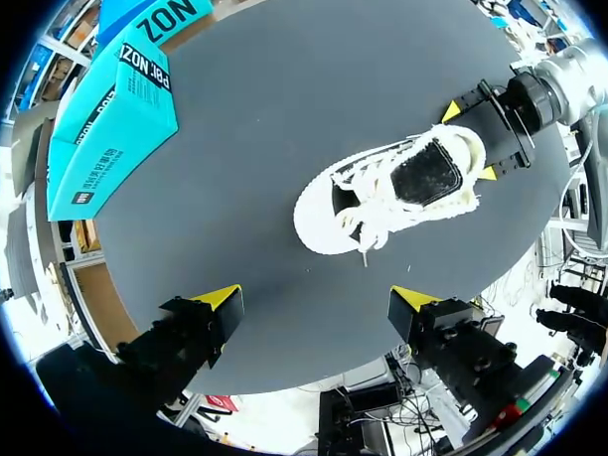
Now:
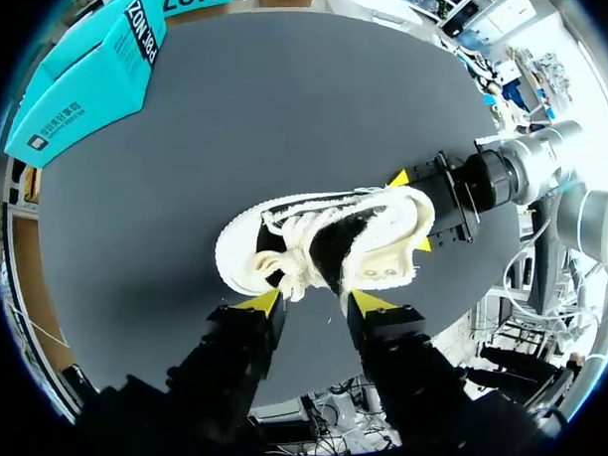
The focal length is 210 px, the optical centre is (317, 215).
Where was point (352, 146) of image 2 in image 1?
[389, 100]
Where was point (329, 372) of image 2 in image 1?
hidden
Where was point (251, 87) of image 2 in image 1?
[277, 73]
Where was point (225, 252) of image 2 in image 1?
[302, 225]
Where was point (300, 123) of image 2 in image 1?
[335, 92]
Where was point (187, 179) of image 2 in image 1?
[246, 171]
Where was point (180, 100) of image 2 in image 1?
[213, 106]
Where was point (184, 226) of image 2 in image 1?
[256, 213]
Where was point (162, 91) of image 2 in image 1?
[191, 105]
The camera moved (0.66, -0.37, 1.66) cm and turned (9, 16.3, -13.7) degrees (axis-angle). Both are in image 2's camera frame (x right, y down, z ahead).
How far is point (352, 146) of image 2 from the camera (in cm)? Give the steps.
Same point in image 1: (389, 100)
Lens distortion: too large to triangulate
Estimated depth ≈ 27.6 cm
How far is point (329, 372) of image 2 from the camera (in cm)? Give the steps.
Same point in image 1: hidden, so can't triangulate
Estimated depth ≈ 23.7 cm
